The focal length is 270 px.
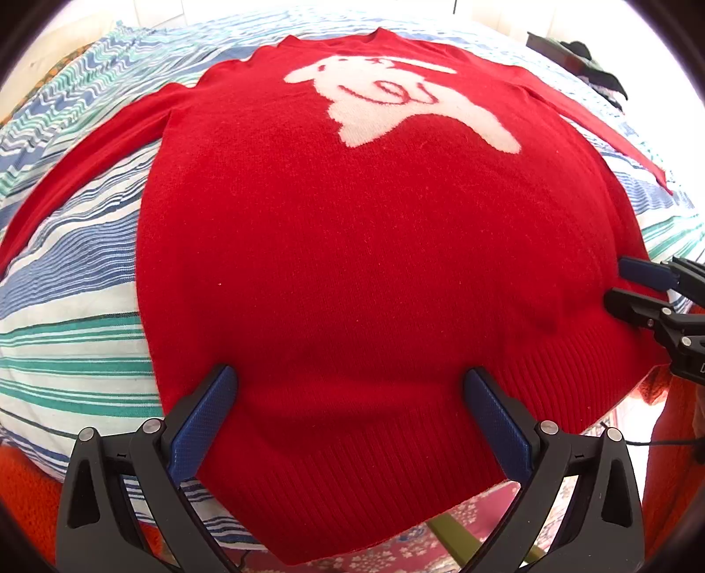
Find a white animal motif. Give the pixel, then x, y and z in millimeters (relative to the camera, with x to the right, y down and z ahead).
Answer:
(397,102), at (31, -121, 142)

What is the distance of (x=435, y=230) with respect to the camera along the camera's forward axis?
9.6 centimetres

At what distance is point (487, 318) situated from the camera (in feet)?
0.281

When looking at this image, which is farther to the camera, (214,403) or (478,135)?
(478,135)

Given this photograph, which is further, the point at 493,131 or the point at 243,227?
the point at 493,131

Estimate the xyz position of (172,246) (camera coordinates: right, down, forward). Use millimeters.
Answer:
(-73, -18, 94)

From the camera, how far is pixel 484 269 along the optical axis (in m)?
0.090

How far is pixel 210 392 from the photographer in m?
0.074

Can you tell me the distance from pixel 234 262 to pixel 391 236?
0.057 metres

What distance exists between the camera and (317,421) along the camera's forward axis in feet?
0.265

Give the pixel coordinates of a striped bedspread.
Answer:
(75, 309)

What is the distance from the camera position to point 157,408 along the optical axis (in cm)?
7.7

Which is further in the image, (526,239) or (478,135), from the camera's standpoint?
(478,135)

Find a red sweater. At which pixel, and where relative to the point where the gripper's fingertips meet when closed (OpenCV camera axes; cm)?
[353,247], offset (0.2, -5.0, -3.8)

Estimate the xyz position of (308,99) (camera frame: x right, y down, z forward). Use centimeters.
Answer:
(-2.7, -12.8, 14.7)

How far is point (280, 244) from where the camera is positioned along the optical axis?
93 mm

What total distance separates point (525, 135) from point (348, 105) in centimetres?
11.8

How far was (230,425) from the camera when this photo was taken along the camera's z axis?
81 mm

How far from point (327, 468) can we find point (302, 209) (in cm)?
9.4

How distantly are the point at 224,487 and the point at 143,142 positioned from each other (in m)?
0.243
